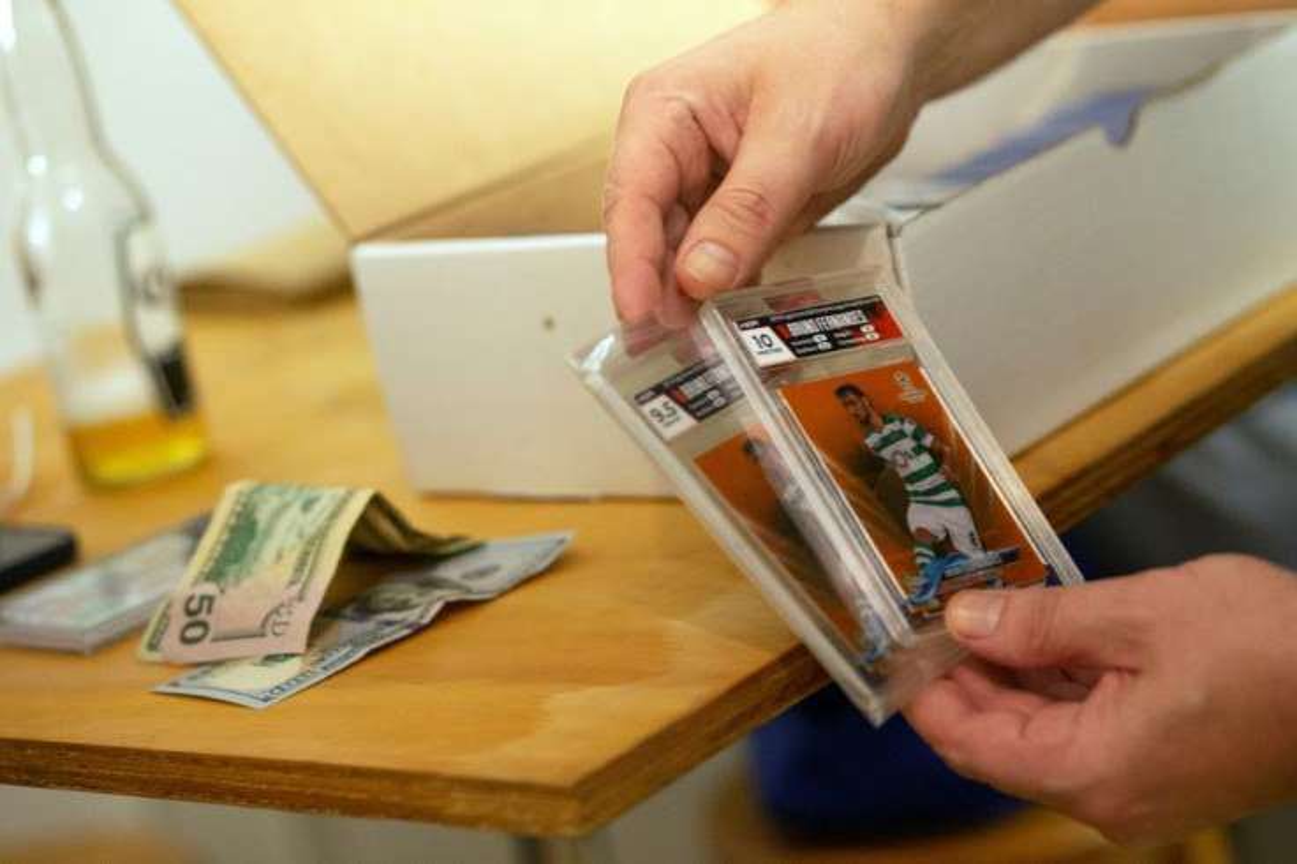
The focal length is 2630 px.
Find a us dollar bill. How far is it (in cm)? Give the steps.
Position in the image: (372, 621)
Endpoints: (154, 692), (570, 533)
Apparent size = √((570 - 154)² + (692 - 533)²) = 445 px
Real size ≈ 15.3 cm
Depth = focal length × real size / apparent size = 2630 × 15.3 / 445 = 90.4 cm
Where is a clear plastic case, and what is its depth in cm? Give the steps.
Position in the image: (758, 506)
Endpoints: (617, 334), (906, 697)
Apparent size = √((906 - 617)² + (697 - 334)²) = 464 px
Real size ≈ 14.4 cm
Depth = focal length × real size / apparent size = 2630 × 14.4 / 464 = 81.6 cm
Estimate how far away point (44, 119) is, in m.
1.195
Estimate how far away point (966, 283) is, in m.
0.952
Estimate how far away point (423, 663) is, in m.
0.861
